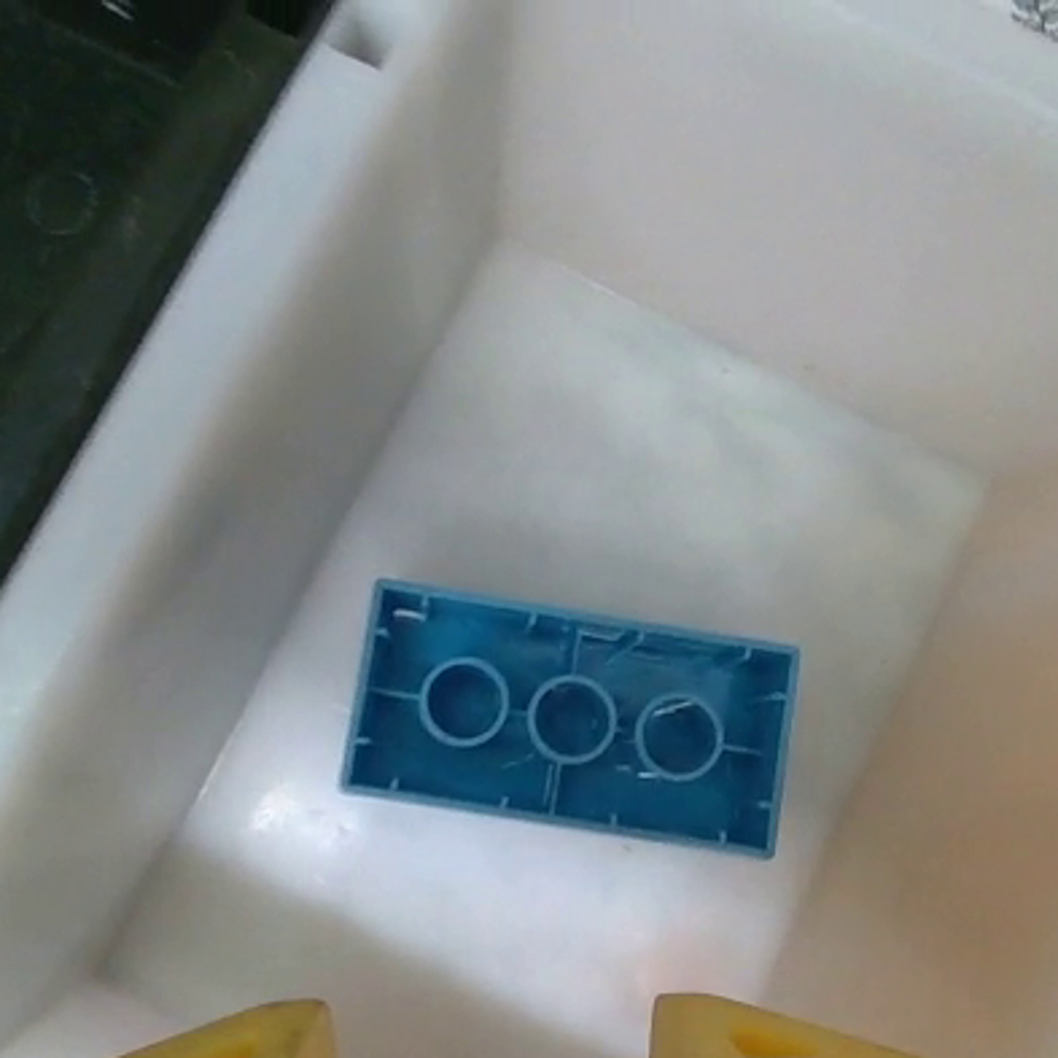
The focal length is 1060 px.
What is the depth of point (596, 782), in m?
0.14
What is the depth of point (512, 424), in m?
0.18
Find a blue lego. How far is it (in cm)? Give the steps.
Pixel: (494, 706)
Endpoints: (360, 684), (785, 753)
Size in pixels = √((785 − 360)² + (753 − 684)²) = 431 px
Physical size ≈ 5.7 cm
Distance = focal length × physical size ÷ size in pixels = 1060 × 5.7 ÷ 431 = 14.0 cm
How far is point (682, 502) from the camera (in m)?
0.18
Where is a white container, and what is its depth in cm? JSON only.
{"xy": [865, 335], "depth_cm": 15.5}
